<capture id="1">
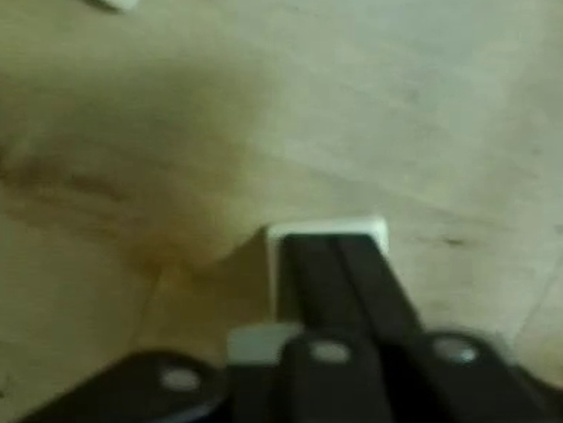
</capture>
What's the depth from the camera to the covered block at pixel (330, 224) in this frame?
Approximately 17.5 centimetres
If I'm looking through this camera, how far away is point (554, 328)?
Approximately 18.7 centimetres
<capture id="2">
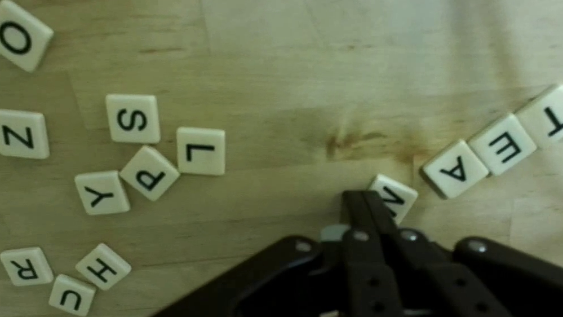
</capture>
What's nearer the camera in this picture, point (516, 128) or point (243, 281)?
Point (243, 281)
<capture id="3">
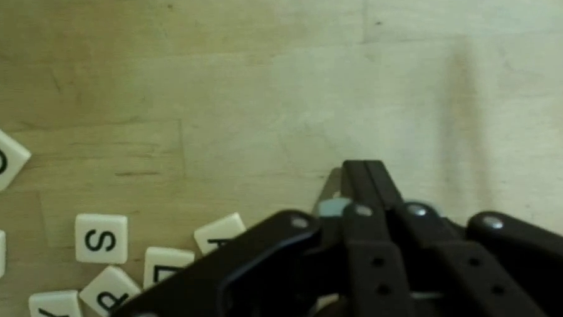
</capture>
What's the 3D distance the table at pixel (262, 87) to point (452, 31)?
Approximately 7.1 centimetres
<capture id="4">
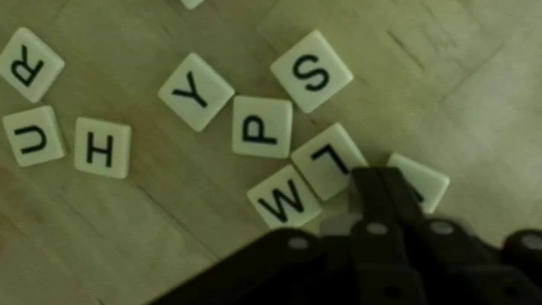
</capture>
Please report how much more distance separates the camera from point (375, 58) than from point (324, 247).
Approximately 4.0 centimetres
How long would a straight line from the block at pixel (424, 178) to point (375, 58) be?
Approximately 3.9 centimetres
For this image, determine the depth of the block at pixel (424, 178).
Approximately 17.1 centimetres
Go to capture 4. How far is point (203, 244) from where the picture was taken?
Approximately 19.5 centimetres
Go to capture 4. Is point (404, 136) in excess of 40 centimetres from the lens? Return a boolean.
False
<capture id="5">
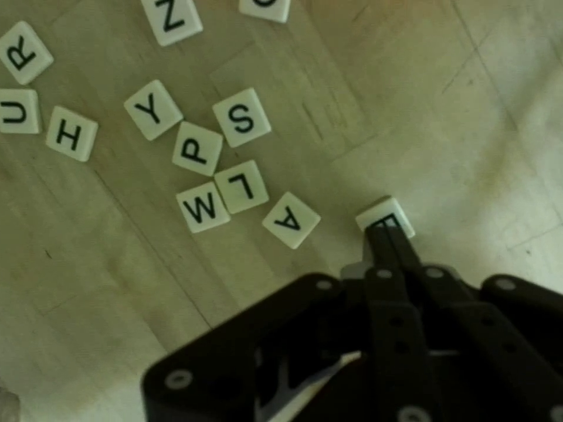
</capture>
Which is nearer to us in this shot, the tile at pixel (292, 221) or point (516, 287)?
Point (516, 287)
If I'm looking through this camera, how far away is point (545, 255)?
Approximately 17.2 centimetres
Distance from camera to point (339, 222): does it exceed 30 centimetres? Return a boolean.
False
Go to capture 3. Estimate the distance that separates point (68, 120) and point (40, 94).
Approximately 1.3 centimetres
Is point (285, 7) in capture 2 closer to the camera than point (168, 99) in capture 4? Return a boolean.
True
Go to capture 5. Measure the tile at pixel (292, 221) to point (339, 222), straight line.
Approximately 2.1 centimetres
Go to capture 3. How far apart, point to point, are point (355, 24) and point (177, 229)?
Approximately 10.2 centimetres
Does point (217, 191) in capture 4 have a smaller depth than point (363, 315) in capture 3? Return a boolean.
False
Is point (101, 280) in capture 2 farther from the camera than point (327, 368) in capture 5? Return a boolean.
True
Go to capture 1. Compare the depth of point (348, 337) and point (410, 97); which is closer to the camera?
Point (348, 337)
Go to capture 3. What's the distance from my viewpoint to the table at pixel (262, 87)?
Approximately 16.7 centimetres
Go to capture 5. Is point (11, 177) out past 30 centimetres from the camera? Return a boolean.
False
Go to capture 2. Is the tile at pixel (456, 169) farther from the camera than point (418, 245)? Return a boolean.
True
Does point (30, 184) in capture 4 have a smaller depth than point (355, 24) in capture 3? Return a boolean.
False
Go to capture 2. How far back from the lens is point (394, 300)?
Approximately 8.9 centimetres
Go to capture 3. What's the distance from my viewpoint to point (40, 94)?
Approximately 16.4 centimetres
